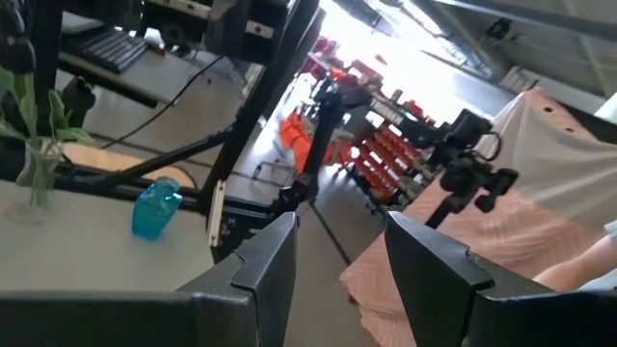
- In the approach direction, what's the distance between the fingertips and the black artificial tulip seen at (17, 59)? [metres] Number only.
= 0.271
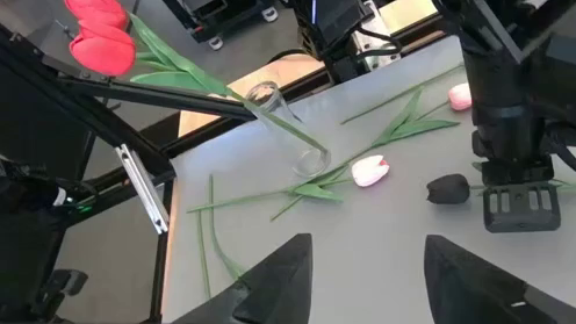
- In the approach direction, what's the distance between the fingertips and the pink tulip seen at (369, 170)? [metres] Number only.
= 0.354
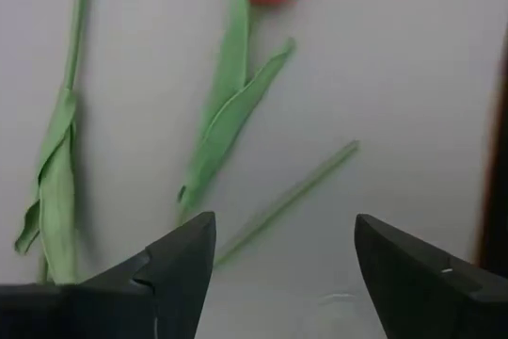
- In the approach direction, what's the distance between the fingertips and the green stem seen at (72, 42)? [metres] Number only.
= 0.074
